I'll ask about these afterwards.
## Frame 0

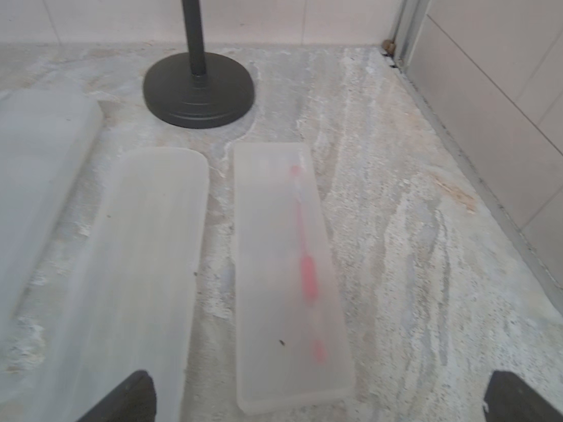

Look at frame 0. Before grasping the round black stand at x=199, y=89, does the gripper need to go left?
Yes
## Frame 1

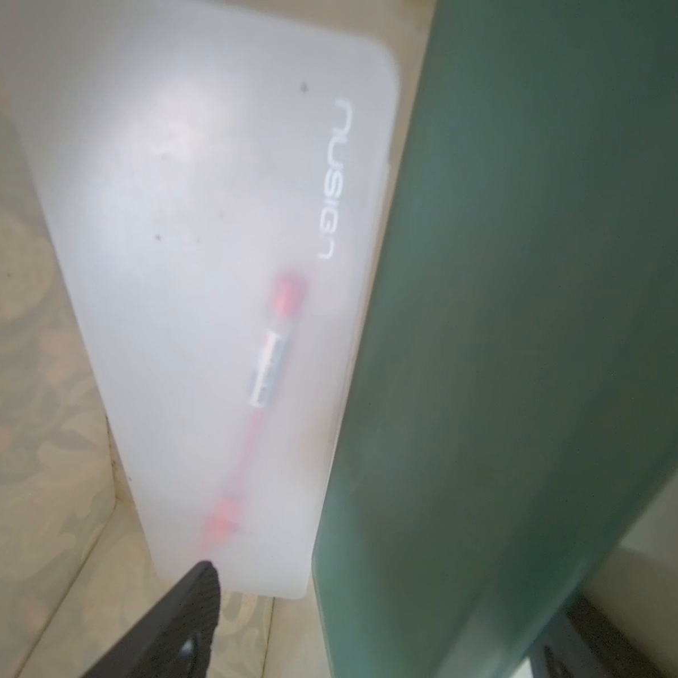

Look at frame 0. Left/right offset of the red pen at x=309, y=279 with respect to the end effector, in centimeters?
Looks like 1.0 centimeters to the left.
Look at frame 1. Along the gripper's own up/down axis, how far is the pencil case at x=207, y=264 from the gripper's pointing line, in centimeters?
That's 6.3 centimeters up, gripper frame.
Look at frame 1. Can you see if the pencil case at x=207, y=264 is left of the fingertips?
Yes
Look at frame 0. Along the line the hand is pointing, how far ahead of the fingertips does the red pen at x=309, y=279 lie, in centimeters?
It's 13.7 centimeters.
